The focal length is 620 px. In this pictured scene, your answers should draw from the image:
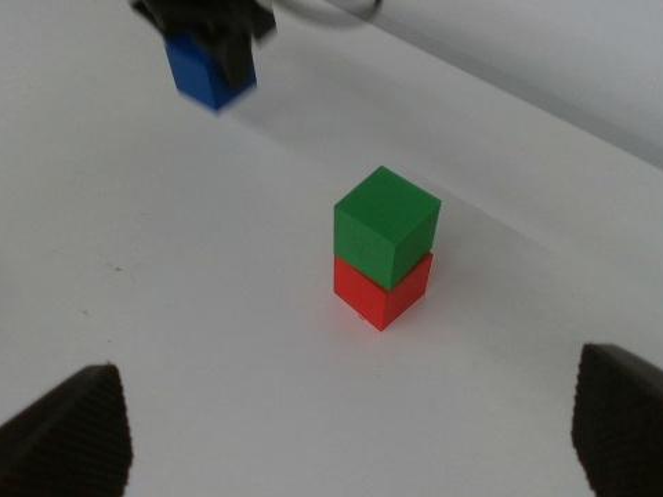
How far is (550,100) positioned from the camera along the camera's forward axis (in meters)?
0.663

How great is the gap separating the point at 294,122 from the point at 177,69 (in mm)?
114

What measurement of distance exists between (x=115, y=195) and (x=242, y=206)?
0.107 metres

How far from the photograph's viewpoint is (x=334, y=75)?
623 mm

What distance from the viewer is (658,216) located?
1.731ft

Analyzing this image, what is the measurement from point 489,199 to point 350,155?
127 millimetres

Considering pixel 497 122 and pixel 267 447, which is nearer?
pixel 267 447

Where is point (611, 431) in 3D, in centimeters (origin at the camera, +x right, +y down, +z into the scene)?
(4.6, 3.0, 10.5)

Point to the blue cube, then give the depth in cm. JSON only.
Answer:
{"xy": [207, 69], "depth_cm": 50.5}

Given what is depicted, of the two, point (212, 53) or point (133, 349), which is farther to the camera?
point (212, 53)

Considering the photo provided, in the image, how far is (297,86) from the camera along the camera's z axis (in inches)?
24.02

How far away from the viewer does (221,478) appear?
1.251 ft

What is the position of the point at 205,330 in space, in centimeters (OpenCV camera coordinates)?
(-9.0, 5.9, 44.4)

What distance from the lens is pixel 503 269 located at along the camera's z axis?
0.485 metres

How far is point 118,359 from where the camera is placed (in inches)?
16.84

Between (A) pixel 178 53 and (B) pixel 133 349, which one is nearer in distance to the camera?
(B) pixel 133 349

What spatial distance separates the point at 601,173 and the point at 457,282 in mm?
187

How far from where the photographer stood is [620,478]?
0.103m
